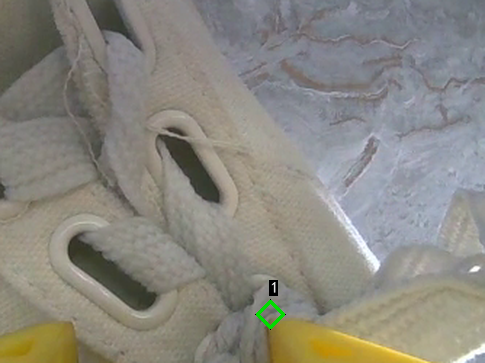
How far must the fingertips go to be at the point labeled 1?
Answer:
~2 centimeters
